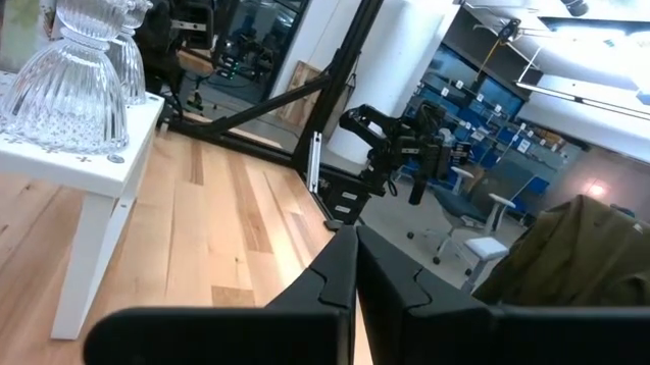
Work out how far the spot at x=205, y=195 is from the camera's viewpoint.

0.492 meters.

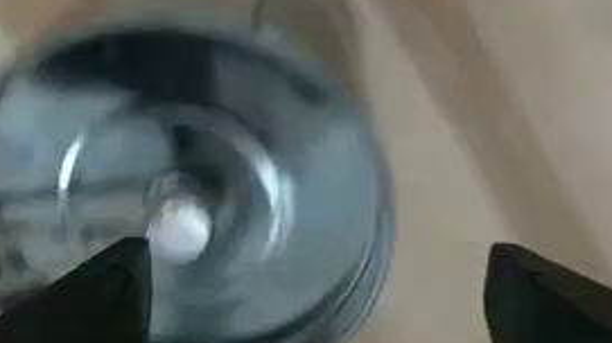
Work out how far the spot at x=281, y=235 is from the camera's viewpoint.

0.126 meters.

